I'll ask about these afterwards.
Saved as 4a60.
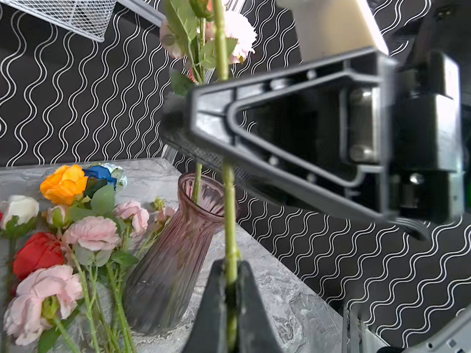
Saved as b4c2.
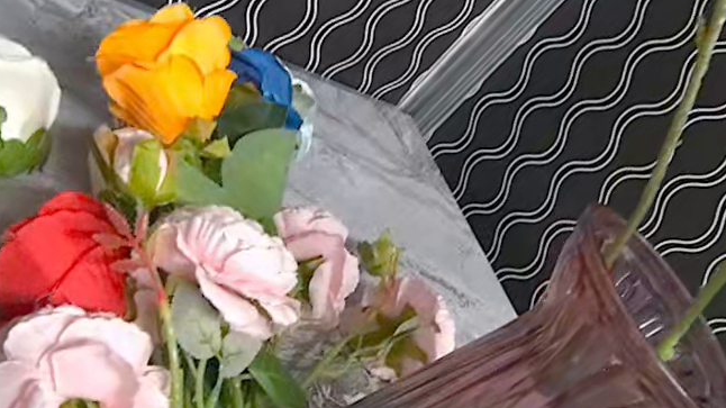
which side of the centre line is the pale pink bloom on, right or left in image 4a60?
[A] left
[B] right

[A] left

